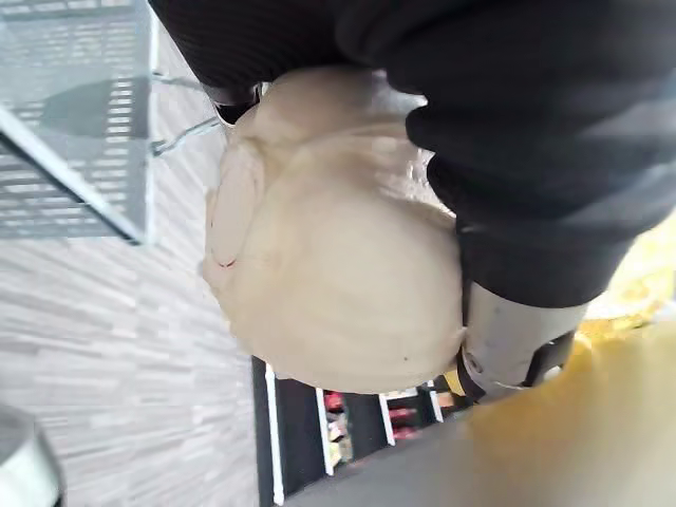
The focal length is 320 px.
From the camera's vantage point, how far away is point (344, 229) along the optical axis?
2.98 inches

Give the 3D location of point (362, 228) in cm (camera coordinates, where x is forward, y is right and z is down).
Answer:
(7.5, 0.4, -0.8)

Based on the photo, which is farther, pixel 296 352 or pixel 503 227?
pixel 296 352

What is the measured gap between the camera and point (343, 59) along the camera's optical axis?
8.1 centimetres

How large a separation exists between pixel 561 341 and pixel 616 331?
77mm

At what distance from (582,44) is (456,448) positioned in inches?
3.12

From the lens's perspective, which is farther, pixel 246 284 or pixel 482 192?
pixel 246 284

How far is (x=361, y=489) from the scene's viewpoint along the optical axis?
76 mm

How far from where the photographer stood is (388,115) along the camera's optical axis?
3.21 inches

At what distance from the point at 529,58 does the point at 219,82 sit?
84mm

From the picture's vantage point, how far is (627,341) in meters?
0.092

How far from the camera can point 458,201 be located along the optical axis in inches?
2.57

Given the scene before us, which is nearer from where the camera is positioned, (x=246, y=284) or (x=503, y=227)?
(x=503, y=227)

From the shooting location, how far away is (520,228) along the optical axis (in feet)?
0.197

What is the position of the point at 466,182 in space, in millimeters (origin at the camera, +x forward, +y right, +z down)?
(62, 23, -16)

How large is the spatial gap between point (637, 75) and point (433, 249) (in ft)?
0.144

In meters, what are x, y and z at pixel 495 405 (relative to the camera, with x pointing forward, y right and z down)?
(0.089, 0.041, 0.039)

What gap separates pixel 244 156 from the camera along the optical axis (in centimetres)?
8.5

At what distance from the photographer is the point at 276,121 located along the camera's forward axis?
0.275 feet

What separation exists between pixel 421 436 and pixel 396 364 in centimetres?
2.2

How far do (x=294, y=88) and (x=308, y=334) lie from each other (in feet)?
0.211
